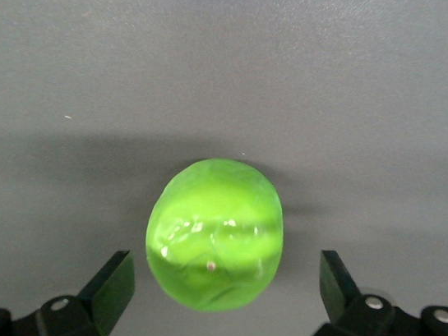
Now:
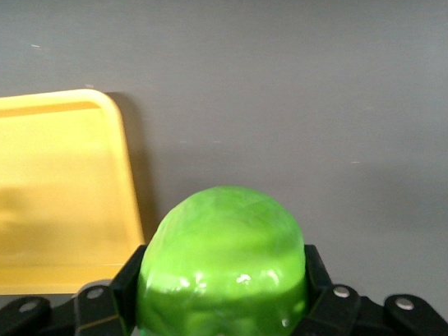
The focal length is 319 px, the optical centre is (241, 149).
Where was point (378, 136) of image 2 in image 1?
[106, 71]
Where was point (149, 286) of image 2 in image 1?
moved
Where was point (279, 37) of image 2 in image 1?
out of view
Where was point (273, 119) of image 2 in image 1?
out of view
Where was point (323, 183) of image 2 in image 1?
[11, 150]
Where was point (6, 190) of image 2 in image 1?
out of view
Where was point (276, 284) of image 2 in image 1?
moved
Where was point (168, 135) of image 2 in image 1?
out of view
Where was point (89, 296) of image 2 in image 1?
on the gripper
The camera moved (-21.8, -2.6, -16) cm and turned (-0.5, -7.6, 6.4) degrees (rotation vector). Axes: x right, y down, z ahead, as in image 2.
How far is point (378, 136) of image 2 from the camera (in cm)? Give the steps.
In image 1: (106, 71)
Lens distortion: small
With the camera's turn undone = (106, 71) rotated by (0.5, 7.6, -6.4) degrees = (146, 84)
Parallax in x = 146 − 378 = -232 px
Pixels from centre = 146 − 241 = -95 px
Depth = (focal length × move right − pixels from centre × move ahead) / parallax = (319 × (-21.8) − (-95) × (-16)) / (-232) = (-6954.2 − 1520) / (-232) = -8474.2 / (-232) = 36.5 cm
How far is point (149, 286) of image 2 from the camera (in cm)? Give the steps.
In image 1: it moved, so can't triangulate
Estimated depth ≈ 12.8 cm
